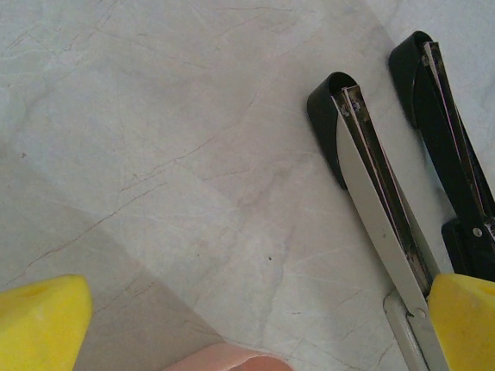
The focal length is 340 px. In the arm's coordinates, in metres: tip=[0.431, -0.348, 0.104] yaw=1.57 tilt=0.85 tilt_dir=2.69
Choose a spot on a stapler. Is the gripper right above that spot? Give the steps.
Stapler: pixel (479, 246)
Where the gripper would land: (185, 282)
Error right in the image: about 0.194 m
Error up in the image: about 0.018 m
Image right, in the arm's axes = (cos(yaw), sin(yaw)) = (cos(1.57), sin(1.57)) = (0.001, 1.000)
Image up, in the arm's axes = (-sin(yaw), cos(yaw)) = (-1.000, 0.001)
Move = error right * image right + error up * image up = 0.194 * (0.001, 1.000) + 0.018 * (-1.000, 0.001) = (-0.018, 0.194) m
Goal = tip + move = (0.431, -0.348) + (-0.018, 0.194) = (0.413, -0.154) m
Length of the move = sqrt((-0.018)^2 + 0.194^2) = 0.195 m
Lined up (within 0.02 m)? 0.195 >= 0.02, so no
